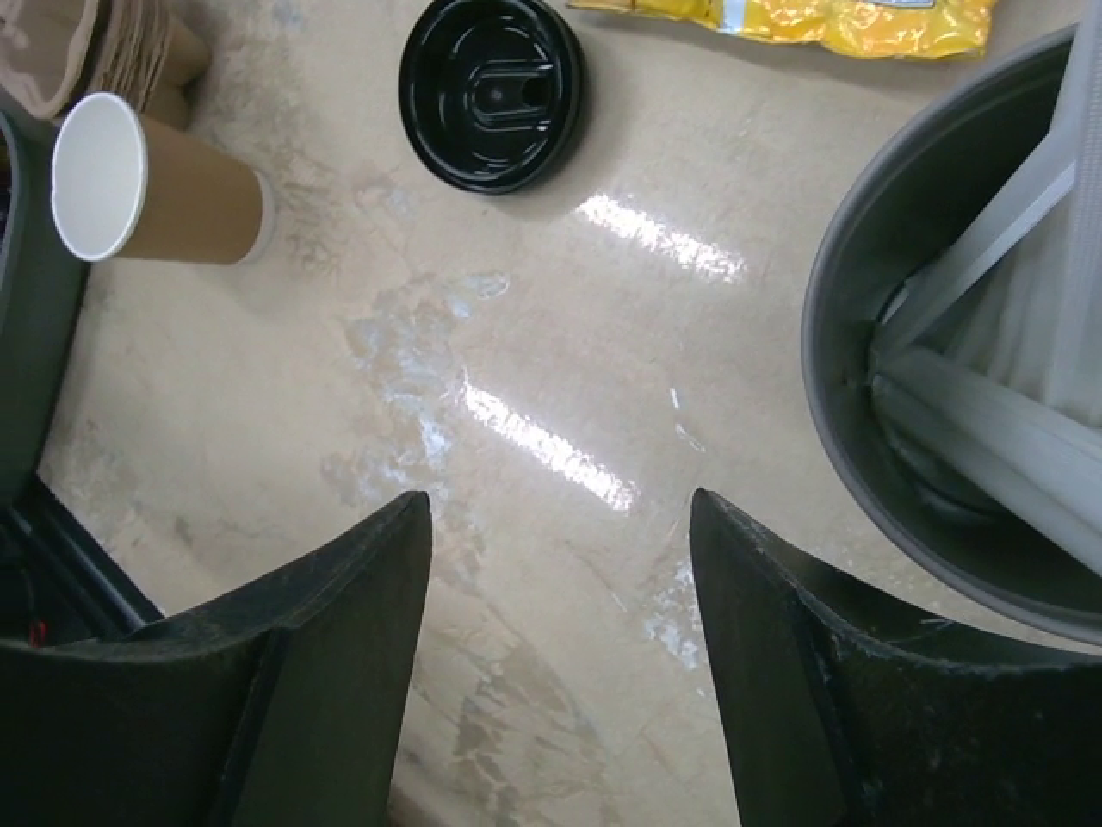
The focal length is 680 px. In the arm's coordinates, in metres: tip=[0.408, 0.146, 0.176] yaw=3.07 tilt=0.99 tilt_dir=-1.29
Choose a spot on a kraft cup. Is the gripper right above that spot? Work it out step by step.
Kraft cup: pixel (143, 190)
Where the gripper would land: (736, 473)
Gap right in the image ≈ -0.275 m
Gap up in the image ≈ 0.139 m
Image right, in the arm's axes = (cos(yaw), sin(yaw)) = (cos(3.07), sin(3.07)) = (-0.997, 0.072)
Image up, in the arm's axes = (-sin(yaw), cos(yaw)) = (-0.072, -0.997)
Move = gap right × image right + gap up × image up = -0.275 × (-0.997, 0.072) + 0.139 × (-0.072, -0.997) = (0.264, -0.158) m
Target = tip + move = (0.408, 0.146) + (0.264, -0.158) = (0.672, -0.012) m
Distance to move = √(0.264² + (-0.158)²) = 0.308 m
Lined up (within 0.02 m)? 0.308 ≥ 0.02, so no
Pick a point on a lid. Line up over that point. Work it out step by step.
Lid: pixel (491, 85)
Where the gripper would land: (736, 473)
Gap right in the image ≈ -0.107 m
Gap up in the image ≈ 0.182 m
Image right, in the arm's axes = (cos(yaw), sin(yaw)) = (cos(3.07), sin(3.07)) = (-0.997, 0.072)
Image up, in the arm's axes = (-sin(yaw), cos(yaw)) = (-0.072, -0.997)
Move = gap right × image right + gap up × image up = -0.107 × (-0.997, 0.072) + 0.182 × (-0.072, -0.997) = (0.094, -0.189) m
Target = tip + move = (0.408, 0.146) + (0.094, -0.189) = (0.502, -0.043) m
Distance to move = √(0.094² + (-0.189)²) = 0.211 m
Lined up before the move (within 0.02 m)? 0.211 ≥ 0.02, so no
